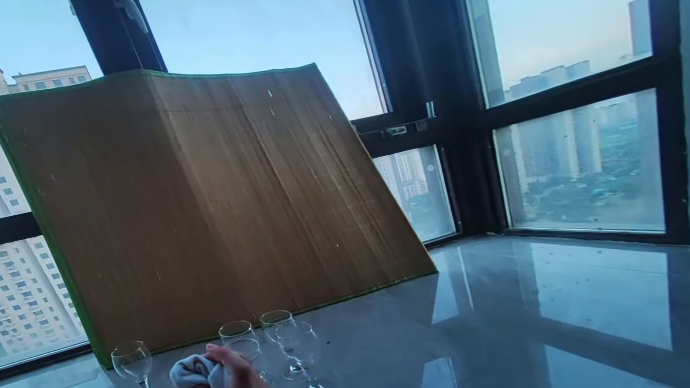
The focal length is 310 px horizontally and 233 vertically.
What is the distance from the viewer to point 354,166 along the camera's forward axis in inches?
36.54

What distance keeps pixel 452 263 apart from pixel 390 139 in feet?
2.041

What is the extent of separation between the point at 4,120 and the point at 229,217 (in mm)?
574

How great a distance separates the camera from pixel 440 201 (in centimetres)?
122.8

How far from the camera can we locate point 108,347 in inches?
18.64

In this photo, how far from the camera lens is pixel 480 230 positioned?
4.092ft

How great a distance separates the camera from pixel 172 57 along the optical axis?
0.849 m

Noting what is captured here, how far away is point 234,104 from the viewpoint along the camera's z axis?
32.07 inches

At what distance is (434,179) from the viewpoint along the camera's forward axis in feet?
4.011

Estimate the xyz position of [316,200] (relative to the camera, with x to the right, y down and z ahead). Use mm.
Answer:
(-73, 20, 827)

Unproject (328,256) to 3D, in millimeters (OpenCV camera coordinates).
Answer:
(-35, 197, 772)

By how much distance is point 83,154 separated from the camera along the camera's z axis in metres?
0.572

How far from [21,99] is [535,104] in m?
1.281

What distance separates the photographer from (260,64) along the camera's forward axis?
93.8cm

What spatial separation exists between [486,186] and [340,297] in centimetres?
68.2

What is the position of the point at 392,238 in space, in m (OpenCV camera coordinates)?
(0.114, 0.157, 0.894)

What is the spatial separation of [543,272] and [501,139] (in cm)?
56.5
